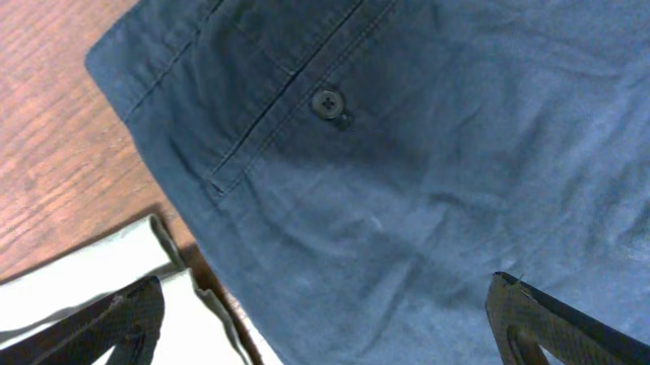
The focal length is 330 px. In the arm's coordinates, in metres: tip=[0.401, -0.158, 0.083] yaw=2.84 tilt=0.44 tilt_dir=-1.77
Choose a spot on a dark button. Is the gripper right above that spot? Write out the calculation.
Dark button: at (325, 101)
Where the gripper would land: (329, 251)
Offset right in the image ≈ -0.002 m
Offset up in the image ≈ 0.075 m
Image right, in the arm's axes = (cos(yaw), sin(yaw)) = (cos(2.84), sin(2.84)) = (-0.955, 0.297)
Image up, in the arm's axes = (-sin(yaw), cos(yaw)) = (-0.297, -0.955)
Move = offset right * image right + offset up * image up = -0.002 * (-0.955, 0.297) + 0.075 * (-0.297, -0.955) = (-0.020, -0.072) m
Goal = tip + move = (0.401, -0.158) + (-0.020, -0.072) = (0.381, -0.230) m
Distance to move = sqrt((-0.020)^2 + (-0.072)^2) = 0.075 m
Lined up (within 0.02 m)? 0.075 >= 0.02, so no
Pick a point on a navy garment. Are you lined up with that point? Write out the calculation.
Navy garment: at (427, 172)
Where the gripper would land: (329, 251)
Offset right in the image ≈ 0.047 m
Offset up in the image ≈ 0.040 m
Image right, in the arm's axes = (cos(yaw), sin(yaw)) = (cos(2.84), sin(2.84)) = (-0.955, 0.297)
Image up, in the arm's axes = (-sin(yaw), cos(yaw)) = (-0.297, -0.955)
Move = offset right * image right + offset up * image up = 0.047 * (-0.955, 0.297) + 0.040 * (-0.297, -0.955) = (-0.057, -0.024) m
Goal = tip + move = (0.401, -0.158) + (-0.057, -0.024) = (0.344, -0.182) m
Distance to move = sqrt((-0.057)^2 + (-0.024)^2) = 0.062 m
Lined up (within 0.02 m)? 0.062 >= 0.02, so no
